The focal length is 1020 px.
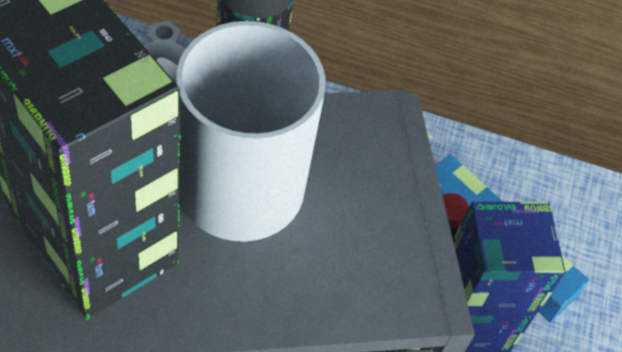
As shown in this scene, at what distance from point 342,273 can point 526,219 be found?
0.292 meters

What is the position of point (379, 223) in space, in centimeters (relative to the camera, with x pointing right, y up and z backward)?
(4.2, -2.9, -61.8)

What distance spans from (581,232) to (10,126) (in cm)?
73.7

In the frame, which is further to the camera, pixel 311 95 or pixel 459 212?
pixel 459 212

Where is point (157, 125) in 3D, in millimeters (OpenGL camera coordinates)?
(-70, 23, -460)

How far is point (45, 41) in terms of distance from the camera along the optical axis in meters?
0.454

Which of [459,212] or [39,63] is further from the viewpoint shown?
[459,212]

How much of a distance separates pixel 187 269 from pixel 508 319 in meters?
0.395

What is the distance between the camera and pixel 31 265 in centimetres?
57.6

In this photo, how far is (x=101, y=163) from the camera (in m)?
0.453

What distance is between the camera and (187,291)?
1.898ft

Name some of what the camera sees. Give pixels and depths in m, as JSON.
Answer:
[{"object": "mug", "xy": [251, 99], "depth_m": 0.608}, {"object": "box", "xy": [80, 136], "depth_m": 0.428}]

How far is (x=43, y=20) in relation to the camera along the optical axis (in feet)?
1.510

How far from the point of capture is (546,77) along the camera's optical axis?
2.268 m

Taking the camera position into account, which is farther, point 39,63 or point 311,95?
point 311,95

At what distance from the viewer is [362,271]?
1.963 ft

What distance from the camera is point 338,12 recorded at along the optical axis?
7.560 feet

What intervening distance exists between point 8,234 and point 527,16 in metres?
1.945
